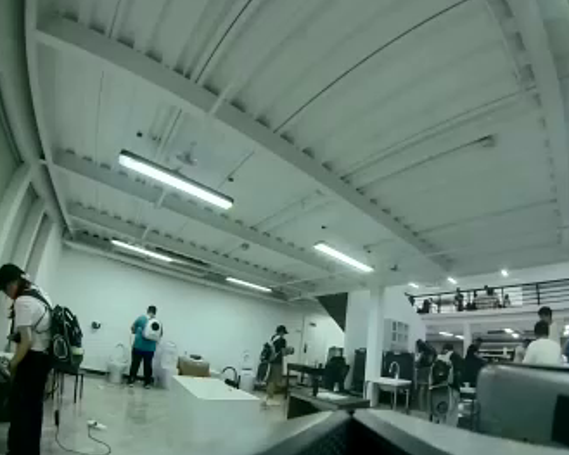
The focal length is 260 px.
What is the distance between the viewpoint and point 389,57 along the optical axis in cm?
137.7

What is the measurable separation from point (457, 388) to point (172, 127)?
4110 millimetres

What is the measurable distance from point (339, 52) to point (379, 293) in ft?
12.84

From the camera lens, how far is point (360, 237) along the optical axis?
3492 millimetres

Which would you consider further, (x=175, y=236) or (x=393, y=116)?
(x=175, y=236)

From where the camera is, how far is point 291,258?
440.4cm

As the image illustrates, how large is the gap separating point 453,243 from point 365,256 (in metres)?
1.42

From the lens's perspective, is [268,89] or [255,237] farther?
[255,237]

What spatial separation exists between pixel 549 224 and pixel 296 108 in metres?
2.96

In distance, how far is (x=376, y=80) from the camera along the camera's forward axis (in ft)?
5.03

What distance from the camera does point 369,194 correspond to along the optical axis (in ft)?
8.56

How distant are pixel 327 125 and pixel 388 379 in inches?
152.64

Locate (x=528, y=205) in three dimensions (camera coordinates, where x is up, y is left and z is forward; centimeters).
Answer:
(35.3, -240.7, 196.9)

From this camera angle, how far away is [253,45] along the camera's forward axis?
5.032 ft

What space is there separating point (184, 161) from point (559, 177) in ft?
10.14

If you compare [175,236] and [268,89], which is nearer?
[268,89]

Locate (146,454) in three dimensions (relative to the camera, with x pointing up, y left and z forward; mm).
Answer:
(-1958, 1400, 1784)

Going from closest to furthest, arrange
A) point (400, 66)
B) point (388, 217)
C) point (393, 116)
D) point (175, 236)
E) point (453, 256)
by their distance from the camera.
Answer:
point (400, 66) → point (393, 116) → point (388, 217) → point (453, 256) → point (175, 236)

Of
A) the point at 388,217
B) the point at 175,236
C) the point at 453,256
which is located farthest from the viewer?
the point at 175,236

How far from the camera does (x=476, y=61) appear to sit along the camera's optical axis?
1181 mm

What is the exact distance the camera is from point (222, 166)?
269.6 centimetres

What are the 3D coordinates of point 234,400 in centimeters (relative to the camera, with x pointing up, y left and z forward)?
(-181.2, 61.3, 244.9)

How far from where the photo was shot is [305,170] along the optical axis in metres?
2.24
